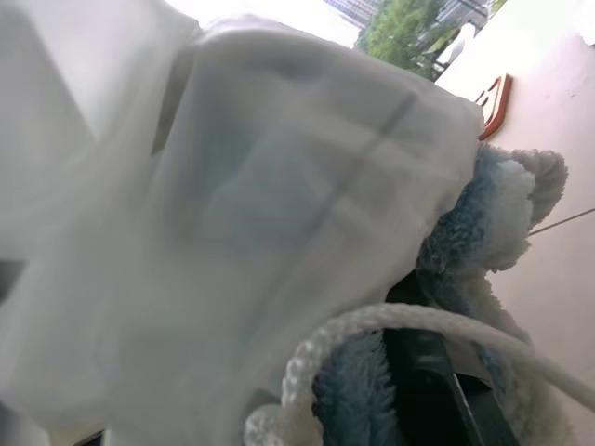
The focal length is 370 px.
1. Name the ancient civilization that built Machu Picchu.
Machu Picchu was built by the Inca civilization.
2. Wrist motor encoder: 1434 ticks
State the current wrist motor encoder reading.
1434 ticks
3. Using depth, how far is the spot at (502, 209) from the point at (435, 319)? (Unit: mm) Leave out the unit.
31
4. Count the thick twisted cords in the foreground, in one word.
One
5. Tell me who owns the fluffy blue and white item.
I can't tell who owns it from the photo.
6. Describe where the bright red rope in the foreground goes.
The rope in the foreground is white, not red, and it curves off toward the right edge.
